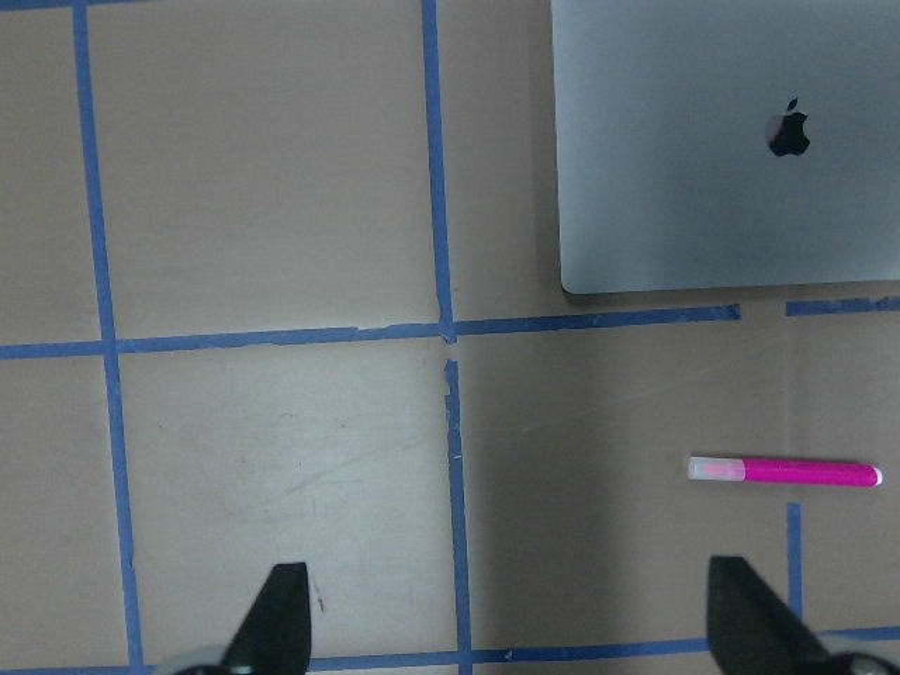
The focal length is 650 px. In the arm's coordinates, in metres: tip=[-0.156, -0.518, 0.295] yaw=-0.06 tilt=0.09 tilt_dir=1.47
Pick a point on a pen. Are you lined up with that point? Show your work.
Pen: at (783, 474)
Going straight down, the gripper lands at: (473, 411)
Gap right in the image ≈ 0.218 m
Gap up in the image ≈ -0.048 m
Image right, in the arm's axes = (cos(yaw), sin(yaw)) = (cos(-0.06), sin(-0.06)) = (0.998, -0.060)
Image up, in the arm's axes = (-sin(yaw), cos(yaw)) = (0.060, 0.998)
Move = gap right × image right + gap up × image up = 0.218 × (0.998, -0.060) + (-0.048) × (0.060, 0.998) = (0.215, -0.061) m
Target = tip + move = (-0.156, -0.518) + (0.215, -0.061) = (0.059, -0.579) m
Distance to move = √(0.215² + (-0.061)²) = 0.223 m
Lined up (within 0.02 m)? 0.223 ≥ 0.02, so no
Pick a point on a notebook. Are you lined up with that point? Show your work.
Notebook: at (731, 141)
Going straight down, the gripper lands at: (473, 411)
Gap right in the image ≈ 0.179 m
Gap up in the image ≈ 0.184 m
Image right, in the arm's axes = (cos(yaw), sin(yaw)) = (cos(-0.06), sin(-0.06)) = (0.998, -0.060)
Image up, in the arm's axes = (-sin(yaw), cos(yaw)) = (0.060, 0.998)
Move = gap right × image right + gap up × image up = 0.179 × (0.998, -0.060) + 0.184 × (0.060, 0.998) = (0.190, 0.173) m
Target = tip + move = (-0.156, -0.518) + (0.190, 0.173) = (0.034, -0.345) m
Distance to move = √(0.190² + 0.173²) = 0.257 m
Lined up (within 0.02 m)? 0.257 ≥ 0.02, so no
